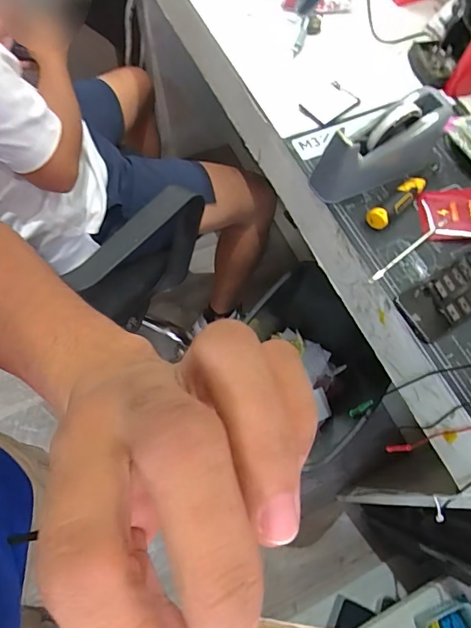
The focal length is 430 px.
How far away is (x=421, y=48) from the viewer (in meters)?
0.81

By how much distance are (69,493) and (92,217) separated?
0.71 m

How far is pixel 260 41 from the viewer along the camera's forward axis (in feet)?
2.82

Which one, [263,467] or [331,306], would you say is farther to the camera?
[331,306]

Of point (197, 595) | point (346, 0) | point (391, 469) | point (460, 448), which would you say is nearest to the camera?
point (197, 595)

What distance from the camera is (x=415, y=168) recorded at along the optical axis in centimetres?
68.6

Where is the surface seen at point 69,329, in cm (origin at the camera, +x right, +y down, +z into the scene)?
(-8.5, 0.8, 21.7)

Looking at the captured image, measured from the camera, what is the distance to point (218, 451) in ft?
0.29

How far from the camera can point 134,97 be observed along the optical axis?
3.486 ft

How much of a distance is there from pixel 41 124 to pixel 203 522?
2.074ft

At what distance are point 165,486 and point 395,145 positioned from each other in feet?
2.14

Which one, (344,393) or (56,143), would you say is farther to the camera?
(344,393)

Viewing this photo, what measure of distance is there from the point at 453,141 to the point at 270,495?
76.4 centimetres

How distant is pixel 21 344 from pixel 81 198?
1.854ft

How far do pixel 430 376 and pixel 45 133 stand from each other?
2.037 feet

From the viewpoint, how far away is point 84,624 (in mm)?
91

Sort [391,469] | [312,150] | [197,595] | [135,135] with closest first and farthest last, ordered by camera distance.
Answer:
[197,595] < [312,150] < [135,135] < [391,469]

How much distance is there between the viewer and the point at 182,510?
0.09 m

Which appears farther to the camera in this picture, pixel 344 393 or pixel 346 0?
pixel 344 393

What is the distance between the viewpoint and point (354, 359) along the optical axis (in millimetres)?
1172

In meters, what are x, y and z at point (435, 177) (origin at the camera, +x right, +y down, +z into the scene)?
(0.344, -0.235, 0.733)

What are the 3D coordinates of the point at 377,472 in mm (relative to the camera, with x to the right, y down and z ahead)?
(402, 446, 1201)

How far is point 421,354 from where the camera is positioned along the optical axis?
0.58 metres
